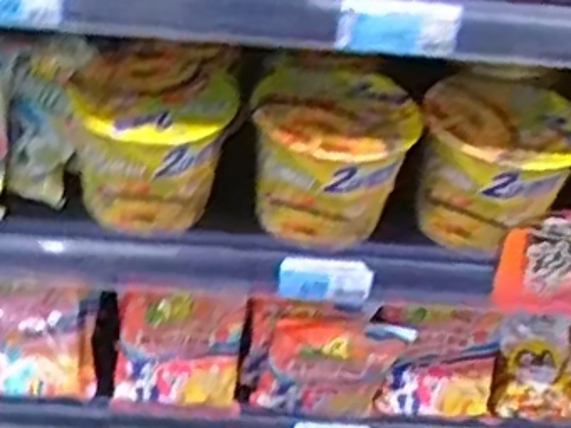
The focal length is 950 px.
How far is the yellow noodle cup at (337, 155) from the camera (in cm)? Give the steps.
Endpoints: (335, 68), (335, 247)
Actual span: about 15.3 cm
Span in pixels = 247 - 68 = 179 px
Depth = focal length * actual span / span in pixels = 950 * 15.3 / 179 = 81.2 cm
